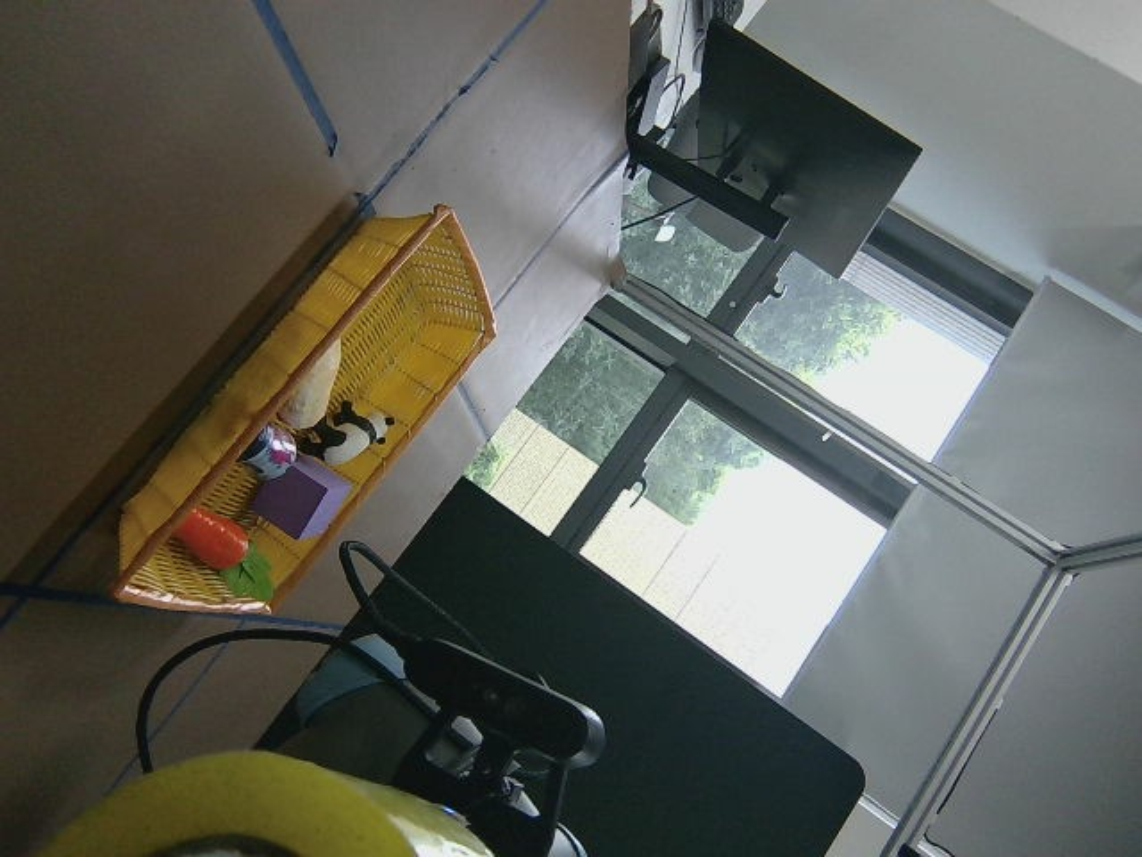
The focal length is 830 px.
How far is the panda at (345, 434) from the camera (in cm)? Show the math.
Physical size ≈ 8.0 cm
Opposite edges: (316, 457), (376, 412)
Size in pixels = √((376 − 316)² + (457 − 412)²) = 75 px
Depth = focal length × physical size ÷ size in pixels = 830 × 8.0 ÷ 75 = 88.5 cm
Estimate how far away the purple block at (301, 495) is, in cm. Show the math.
Physical size ≈ 7.3 cm
Opposite edges: (280, 527), (322, 465)
Size in pixels = √((322 − 280)² + (527 − 465)²) = 75 px
Depth = focal length × physical size ÷ size in pixels = 830 × 7.3 ÷ 75 = 80.8 cm
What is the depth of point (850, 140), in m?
1.085
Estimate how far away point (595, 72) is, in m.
0.943
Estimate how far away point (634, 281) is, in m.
1.536
